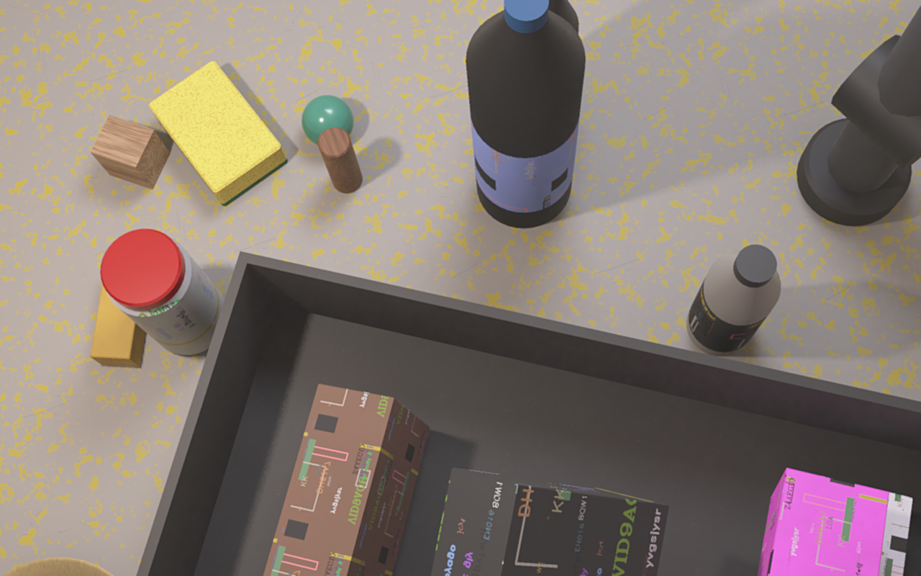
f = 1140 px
The distance from the cylinder at (340,160) to the ball at (326,117) is 6.4 cm.
The cylinder at (340,160) sits 99.2 cm from the camera.
The segment joining the jar at (162,290) and the bottle at (524,111) has a length of 31.3 cm.
The distance from the spot at pixel (830,544) to the spot at pixel (285,353) is 48.3 cm.
Relative to the camera, the jar at (162,290) sits at a depth of 88.6 cm.
A string stretched from the spot at pixel (468,430) to the spot at pixel (286,388) would measure 16.5 cm.
Checking the spot at pixel (85,20) against the bottle at (524,111), the one with less depth is the bottle at (524,111).
From the viewpoint of this photo, the ball at (326,117) is 103.6 cm away.
